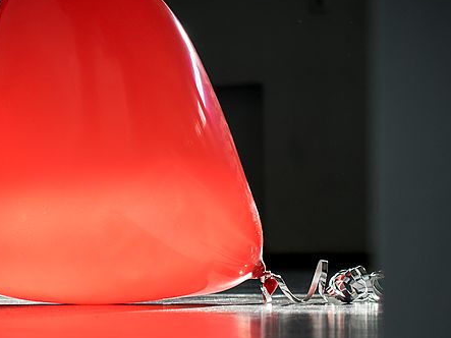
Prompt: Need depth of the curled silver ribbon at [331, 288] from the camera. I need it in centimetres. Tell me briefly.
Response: From the lens, the curled silver ribbon at [331, 288] is about 112.1 centimetres away.

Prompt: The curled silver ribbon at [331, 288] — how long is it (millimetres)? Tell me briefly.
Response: Lengthwise, the curled silver ribbon at [331, 288] comes in at around 95 millimetres.

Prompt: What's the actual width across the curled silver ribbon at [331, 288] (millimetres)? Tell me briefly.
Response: Side to side, the width of the curled silver ribbon at [331, 288] is about 34 millimetres.

